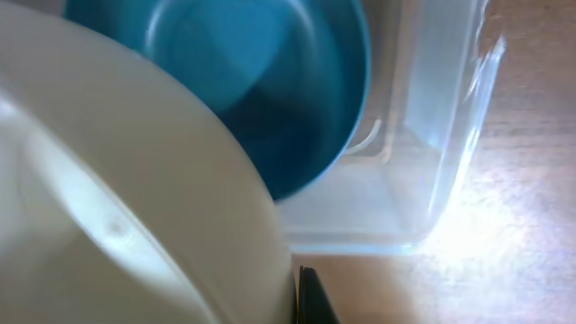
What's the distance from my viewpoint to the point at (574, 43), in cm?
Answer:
23 cm
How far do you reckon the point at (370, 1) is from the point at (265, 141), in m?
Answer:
0.12 m
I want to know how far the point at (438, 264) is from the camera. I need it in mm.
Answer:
313 mm
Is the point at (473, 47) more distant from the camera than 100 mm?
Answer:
yes
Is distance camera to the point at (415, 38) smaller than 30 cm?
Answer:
yes
